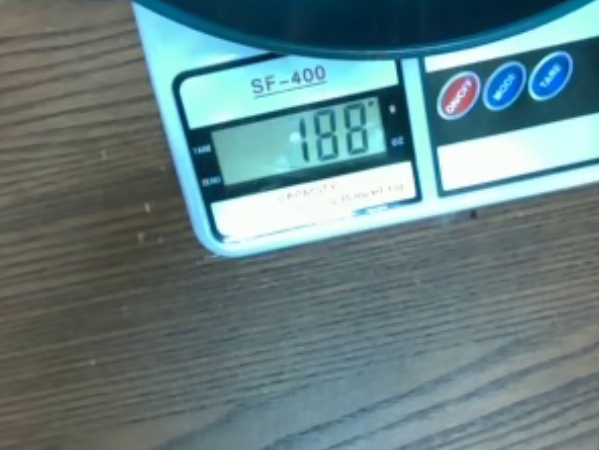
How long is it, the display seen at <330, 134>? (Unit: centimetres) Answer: 5.2cm.
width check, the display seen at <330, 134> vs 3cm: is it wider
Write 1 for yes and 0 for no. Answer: 0
